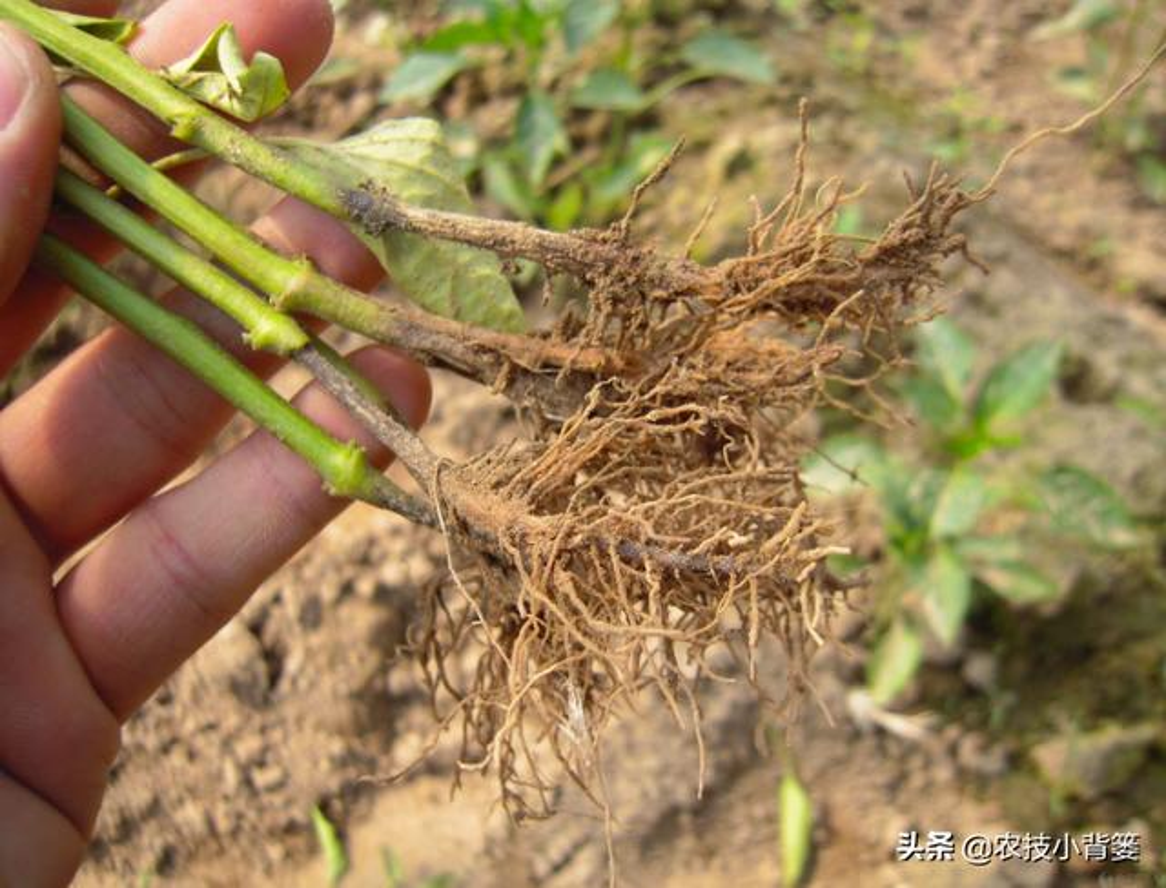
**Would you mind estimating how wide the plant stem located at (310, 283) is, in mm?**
6

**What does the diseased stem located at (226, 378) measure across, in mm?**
5

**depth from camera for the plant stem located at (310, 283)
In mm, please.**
221

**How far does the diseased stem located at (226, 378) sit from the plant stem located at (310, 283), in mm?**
18

